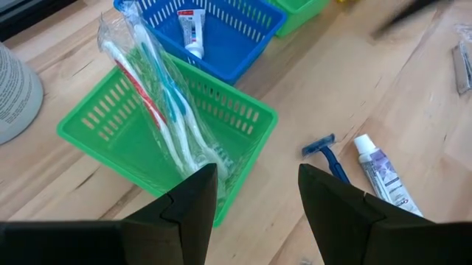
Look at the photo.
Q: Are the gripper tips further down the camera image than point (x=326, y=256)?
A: no
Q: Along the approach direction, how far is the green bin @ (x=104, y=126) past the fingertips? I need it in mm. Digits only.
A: 119
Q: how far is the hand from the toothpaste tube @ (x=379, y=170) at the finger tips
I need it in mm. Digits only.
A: 192
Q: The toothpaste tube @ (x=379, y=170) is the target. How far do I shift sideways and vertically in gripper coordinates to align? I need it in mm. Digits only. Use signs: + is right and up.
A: (+135, -62)
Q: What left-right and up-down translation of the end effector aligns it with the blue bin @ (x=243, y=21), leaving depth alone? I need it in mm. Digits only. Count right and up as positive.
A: (-4, +87)
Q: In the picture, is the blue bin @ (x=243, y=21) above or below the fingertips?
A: above
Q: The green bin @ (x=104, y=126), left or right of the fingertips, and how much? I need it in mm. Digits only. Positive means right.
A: -138
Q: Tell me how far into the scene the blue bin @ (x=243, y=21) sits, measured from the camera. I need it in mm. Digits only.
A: 295
